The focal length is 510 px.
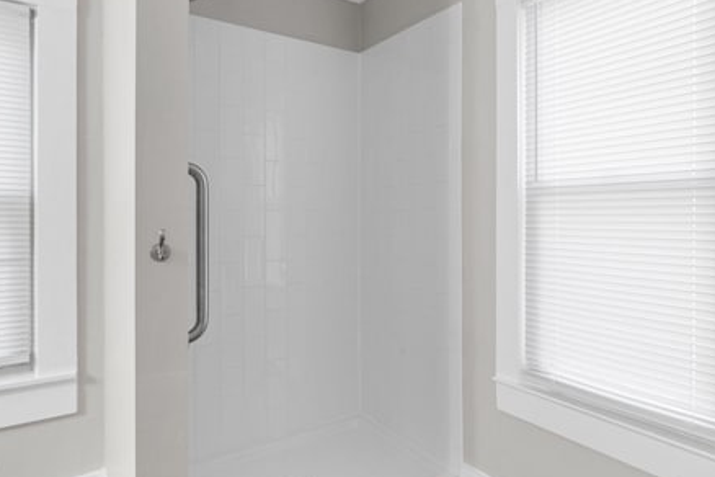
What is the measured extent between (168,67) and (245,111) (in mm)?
1238

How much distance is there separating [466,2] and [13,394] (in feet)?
7.56

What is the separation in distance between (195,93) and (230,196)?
1.63 ft

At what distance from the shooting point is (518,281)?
183cm

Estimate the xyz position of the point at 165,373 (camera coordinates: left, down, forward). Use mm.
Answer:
(468, 332, 1334)

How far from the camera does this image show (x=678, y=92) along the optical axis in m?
1.34

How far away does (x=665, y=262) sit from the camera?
1383 millimetres

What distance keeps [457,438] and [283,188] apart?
4.75ft

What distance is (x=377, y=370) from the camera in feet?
8.93

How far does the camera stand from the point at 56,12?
2.05 metres

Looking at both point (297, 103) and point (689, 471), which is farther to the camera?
point (297, 103)

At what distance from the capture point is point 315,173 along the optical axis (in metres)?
2.74

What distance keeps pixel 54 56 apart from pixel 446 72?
154cm

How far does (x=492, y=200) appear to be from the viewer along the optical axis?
196cm

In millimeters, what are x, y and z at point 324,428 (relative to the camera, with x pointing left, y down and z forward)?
(163, 1000, 2756)

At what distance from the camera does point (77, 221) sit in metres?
2.14

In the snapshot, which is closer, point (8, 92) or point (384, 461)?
point (8, 92)

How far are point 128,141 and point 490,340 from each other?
56.2 inches

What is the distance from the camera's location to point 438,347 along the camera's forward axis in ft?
7.50

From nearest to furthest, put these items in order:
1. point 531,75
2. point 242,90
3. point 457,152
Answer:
point 531,75 → point 457,152 → point 242,90

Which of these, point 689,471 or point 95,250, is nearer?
point 689,471

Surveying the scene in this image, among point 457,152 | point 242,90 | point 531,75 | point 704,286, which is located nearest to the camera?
point 704,286

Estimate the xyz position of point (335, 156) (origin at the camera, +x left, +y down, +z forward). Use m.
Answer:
(0.11, -0.45, 2.79)
